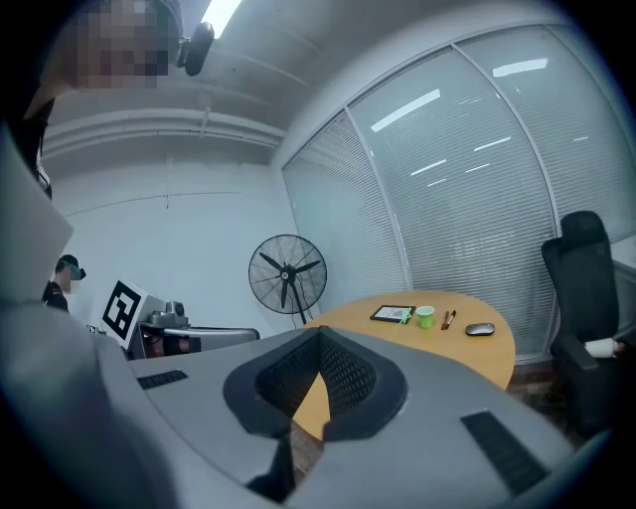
| the green cup @ (425, 316) distance from viewpoint | 1.6 feet |
| distance from the surface at (331, 284) to the surface at (318, 225) | 2.2 feet |
| the surface at (331, 284) depth estimate | 5.3 feet |
